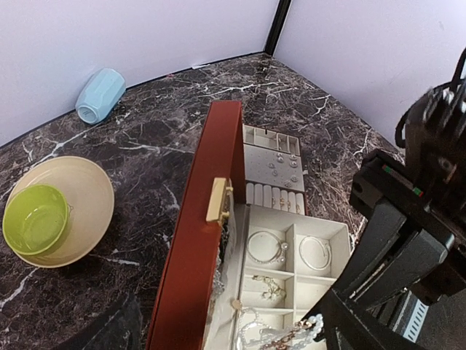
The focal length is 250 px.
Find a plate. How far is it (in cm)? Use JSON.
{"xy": [83, 181], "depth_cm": 37.3}
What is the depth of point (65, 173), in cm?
37.3
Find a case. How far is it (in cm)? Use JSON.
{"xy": [264, 260], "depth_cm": 35.6}
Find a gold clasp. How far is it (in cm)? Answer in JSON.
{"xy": [217, 213], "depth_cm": 14.4}
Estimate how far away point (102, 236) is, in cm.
33.8
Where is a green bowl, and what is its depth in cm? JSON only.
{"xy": [36, 213], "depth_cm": 31.0}
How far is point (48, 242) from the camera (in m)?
0.293
